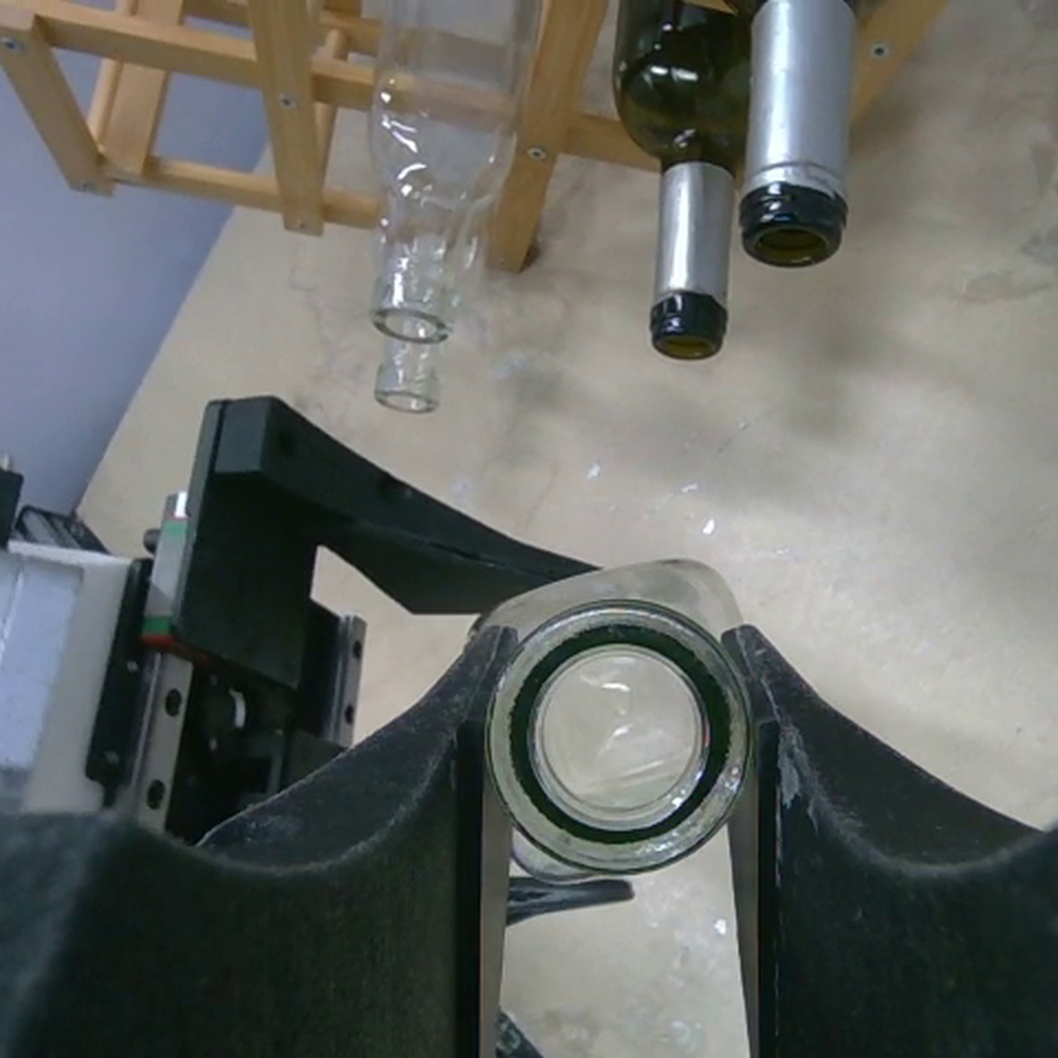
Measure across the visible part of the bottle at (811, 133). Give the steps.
True size ≈ 2.6 cm
Edge pixels: (750, 133), (847, 133)
Size in pixels = 847 - 750 = 97 px
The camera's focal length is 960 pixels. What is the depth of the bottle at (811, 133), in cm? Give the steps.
Depth = focal length * true size / size in pixels = 960 * 2.6 / 97 = 25.7 cm
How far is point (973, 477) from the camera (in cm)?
36.7
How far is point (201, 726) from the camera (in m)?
0.23
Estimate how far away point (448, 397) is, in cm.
52.6
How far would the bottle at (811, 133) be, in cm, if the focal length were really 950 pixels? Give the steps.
Depth = focal length * true size / size in pixels = 950 * 2.6 / 97 = 25.5 cm
